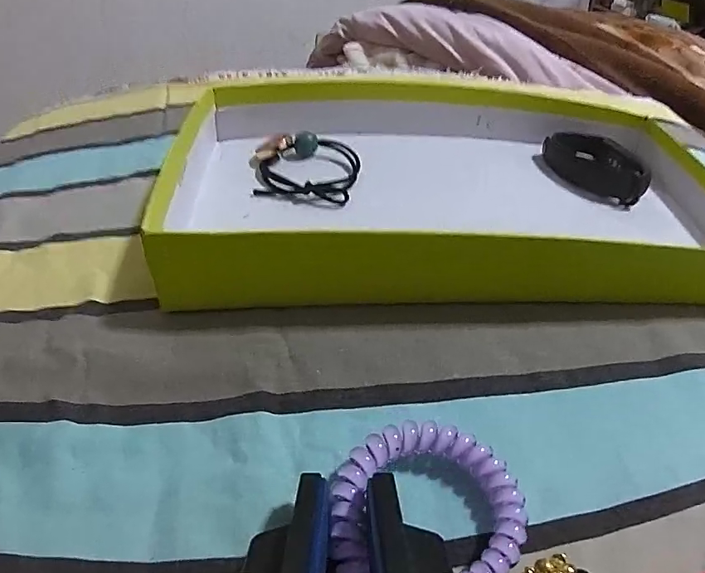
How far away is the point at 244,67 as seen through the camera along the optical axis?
1255mm

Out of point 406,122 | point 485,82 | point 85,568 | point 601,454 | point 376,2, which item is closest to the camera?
point 85,568

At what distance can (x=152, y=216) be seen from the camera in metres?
0.166

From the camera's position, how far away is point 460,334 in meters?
0.175

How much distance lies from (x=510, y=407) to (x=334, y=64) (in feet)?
2.144

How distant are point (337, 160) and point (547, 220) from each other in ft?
0.365

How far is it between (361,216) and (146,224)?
97mm

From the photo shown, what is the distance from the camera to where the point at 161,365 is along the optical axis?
0.159m

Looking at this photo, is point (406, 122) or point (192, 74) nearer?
point (406, 122)

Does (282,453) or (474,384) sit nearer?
(282,453)

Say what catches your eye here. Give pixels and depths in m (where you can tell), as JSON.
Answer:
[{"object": "purple spiral hair tie", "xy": [440, 449]}, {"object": "lime green tray", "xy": [440, 267], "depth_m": 0.172}, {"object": "black band", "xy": [597, 163]}]

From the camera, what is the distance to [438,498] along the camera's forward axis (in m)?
0.129

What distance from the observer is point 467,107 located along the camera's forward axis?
29.0 cm

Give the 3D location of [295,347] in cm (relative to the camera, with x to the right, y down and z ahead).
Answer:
(-1.9, 2.0, 16.7)

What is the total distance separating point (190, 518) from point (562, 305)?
15.4 centimetres

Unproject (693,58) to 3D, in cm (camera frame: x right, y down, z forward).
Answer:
(66.1, -47.7, 76.7)

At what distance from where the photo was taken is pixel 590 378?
0.534 feet

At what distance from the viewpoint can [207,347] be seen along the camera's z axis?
166 mm
